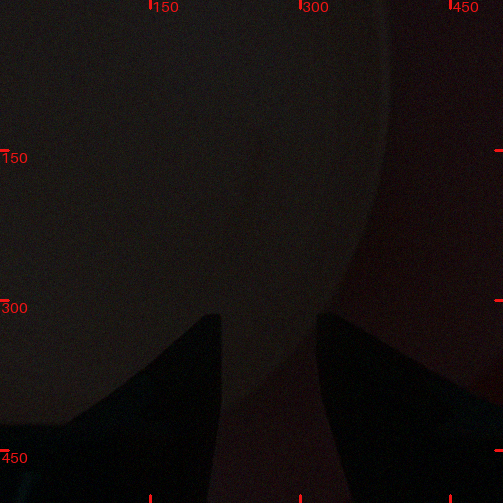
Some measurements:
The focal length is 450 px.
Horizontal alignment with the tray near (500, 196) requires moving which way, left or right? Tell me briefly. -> Right for the tray near (500, 196).
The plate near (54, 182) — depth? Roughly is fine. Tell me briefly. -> Estimated at 17 cm.
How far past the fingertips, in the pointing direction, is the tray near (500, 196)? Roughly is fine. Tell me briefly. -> The tray near (500, 196): 5 cm.
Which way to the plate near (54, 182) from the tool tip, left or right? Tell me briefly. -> From what I can see, left.
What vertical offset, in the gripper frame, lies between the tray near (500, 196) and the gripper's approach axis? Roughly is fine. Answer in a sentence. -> Move 2 cm up.
